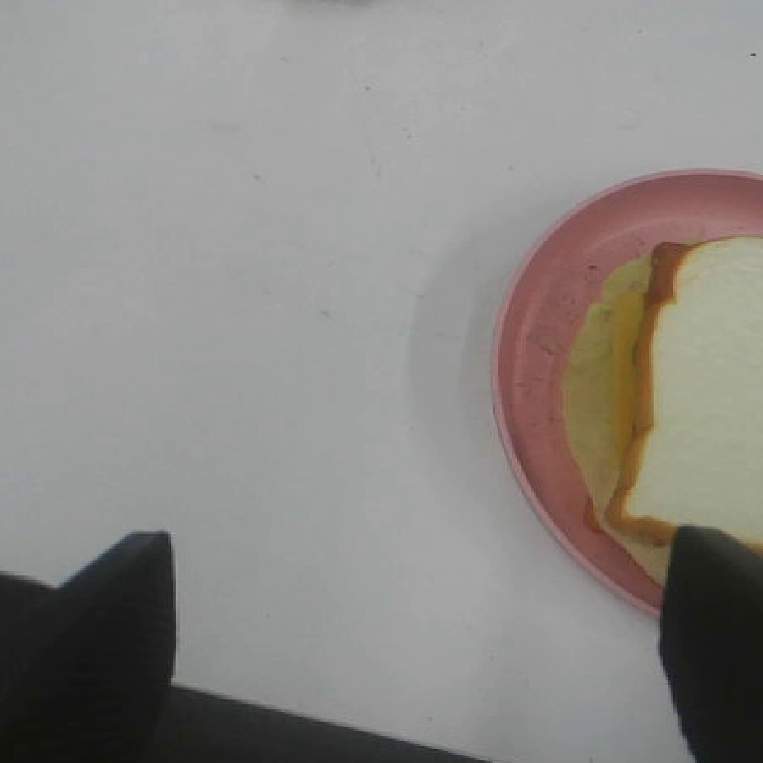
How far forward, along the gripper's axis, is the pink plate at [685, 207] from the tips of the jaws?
roughly 0.295 m
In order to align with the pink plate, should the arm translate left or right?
right
